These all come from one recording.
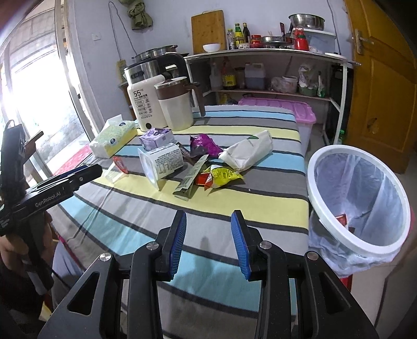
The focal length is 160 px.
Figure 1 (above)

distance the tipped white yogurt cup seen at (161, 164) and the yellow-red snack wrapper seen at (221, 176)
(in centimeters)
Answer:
9.7
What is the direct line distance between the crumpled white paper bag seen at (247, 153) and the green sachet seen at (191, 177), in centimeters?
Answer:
9.2
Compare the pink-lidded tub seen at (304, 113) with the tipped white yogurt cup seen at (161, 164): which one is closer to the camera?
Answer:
tipped white yogurt cup
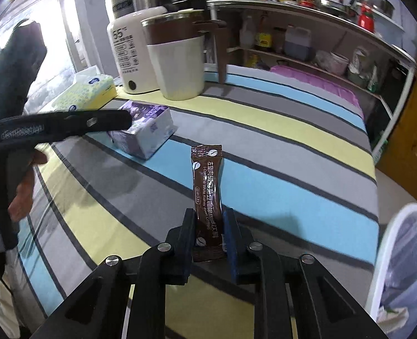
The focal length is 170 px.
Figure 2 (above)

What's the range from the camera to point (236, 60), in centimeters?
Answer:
101.5
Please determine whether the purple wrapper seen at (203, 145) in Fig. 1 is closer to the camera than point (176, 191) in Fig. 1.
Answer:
No
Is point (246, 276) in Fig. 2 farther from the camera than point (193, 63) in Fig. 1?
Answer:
No
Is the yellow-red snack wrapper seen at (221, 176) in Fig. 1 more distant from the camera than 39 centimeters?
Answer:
No
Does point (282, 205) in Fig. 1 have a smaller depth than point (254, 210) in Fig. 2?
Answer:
No
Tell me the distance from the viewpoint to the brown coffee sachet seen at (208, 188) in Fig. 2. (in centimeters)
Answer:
13.0
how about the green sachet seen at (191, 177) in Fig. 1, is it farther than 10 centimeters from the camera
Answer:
Yes
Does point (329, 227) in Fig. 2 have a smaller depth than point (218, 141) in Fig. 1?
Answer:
Yes
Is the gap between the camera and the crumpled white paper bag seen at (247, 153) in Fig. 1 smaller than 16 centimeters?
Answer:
No
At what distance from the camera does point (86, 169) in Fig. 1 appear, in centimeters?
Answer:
16.5
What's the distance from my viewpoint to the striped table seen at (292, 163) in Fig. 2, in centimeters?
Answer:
15.7
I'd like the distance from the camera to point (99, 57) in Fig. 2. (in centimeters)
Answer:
85.9
